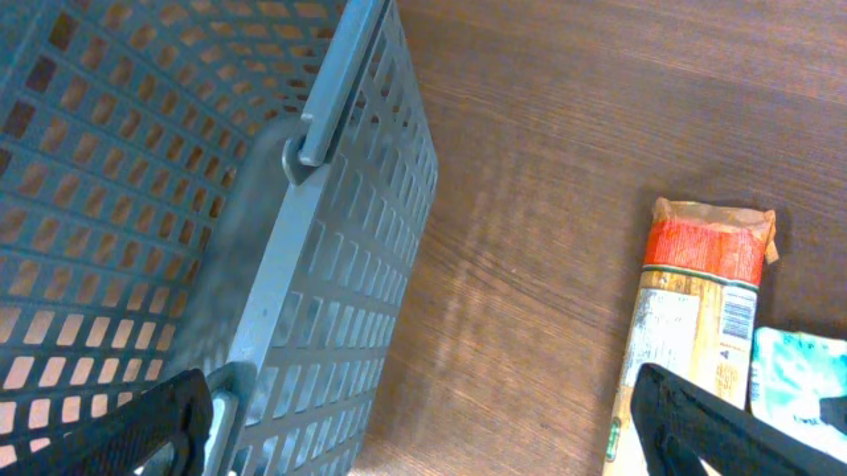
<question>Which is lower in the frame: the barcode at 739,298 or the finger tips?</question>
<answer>The finger tips.</answer>
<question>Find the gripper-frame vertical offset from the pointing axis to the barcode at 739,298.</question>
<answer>4.5 inches down.</answer>
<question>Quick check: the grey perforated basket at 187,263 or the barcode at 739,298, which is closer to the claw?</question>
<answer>The barcode.</answer>
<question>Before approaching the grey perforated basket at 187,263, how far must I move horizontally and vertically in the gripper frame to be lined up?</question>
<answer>9.7 inches to the left, then 5.8 inches down.</answer>
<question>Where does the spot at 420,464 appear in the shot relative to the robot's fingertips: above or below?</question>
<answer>Below.</answer>
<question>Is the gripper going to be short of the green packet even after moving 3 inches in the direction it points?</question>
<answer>Yes.</answer>
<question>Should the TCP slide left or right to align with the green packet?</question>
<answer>Right.</answer>
